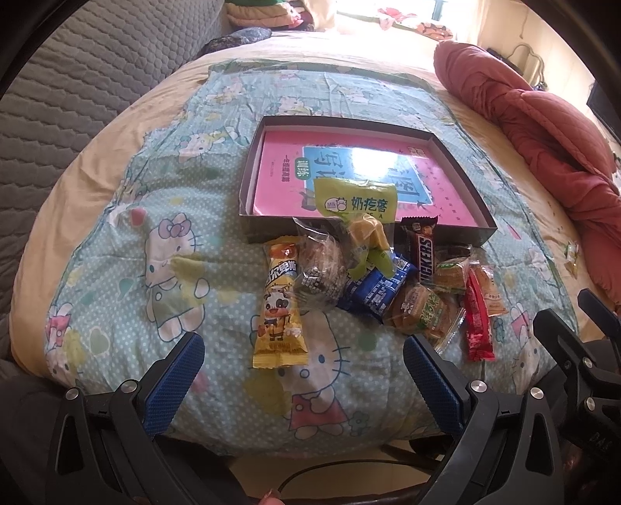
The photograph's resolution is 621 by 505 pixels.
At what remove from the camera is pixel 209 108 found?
0.39m

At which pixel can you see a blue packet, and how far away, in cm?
(374,289), 19.1 cm

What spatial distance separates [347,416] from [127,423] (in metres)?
0.17

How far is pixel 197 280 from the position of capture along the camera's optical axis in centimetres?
20.2

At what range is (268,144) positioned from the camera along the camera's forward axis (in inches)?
12.45

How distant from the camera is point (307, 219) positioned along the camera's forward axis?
208 millimetres

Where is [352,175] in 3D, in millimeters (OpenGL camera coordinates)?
(60, 118, -290)

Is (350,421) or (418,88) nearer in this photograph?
(350,421)

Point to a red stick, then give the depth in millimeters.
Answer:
[477,322], 176 millimeters

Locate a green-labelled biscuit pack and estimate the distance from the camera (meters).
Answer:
[425, 315], 0.181 meters

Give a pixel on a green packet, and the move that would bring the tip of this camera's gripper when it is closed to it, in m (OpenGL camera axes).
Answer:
[355, 202], offset (0.043, 0.090, -0.067)

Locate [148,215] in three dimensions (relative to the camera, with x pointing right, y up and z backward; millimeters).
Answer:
(-180, 58, -226)

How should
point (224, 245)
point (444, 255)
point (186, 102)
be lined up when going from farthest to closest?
point (186, 102), point (444, 255), point (224, 245)

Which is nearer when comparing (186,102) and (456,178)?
(456,178)

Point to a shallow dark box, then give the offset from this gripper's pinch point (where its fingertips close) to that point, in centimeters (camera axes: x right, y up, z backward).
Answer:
(483, 229), offset (21.1, 7.8, -9.4)

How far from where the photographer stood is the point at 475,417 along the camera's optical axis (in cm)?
4.7

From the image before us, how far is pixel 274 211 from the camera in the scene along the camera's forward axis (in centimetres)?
24.7

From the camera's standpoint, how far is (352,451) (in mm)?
177

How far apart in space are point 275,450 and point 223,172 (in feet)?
1.06

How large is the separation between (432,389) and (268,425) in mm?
146

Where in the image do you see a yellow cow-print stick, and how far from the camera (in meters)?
[278,310], 0.172 meters

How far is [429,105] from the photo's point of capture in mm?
483

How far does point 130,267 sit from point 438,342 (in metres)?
0.31
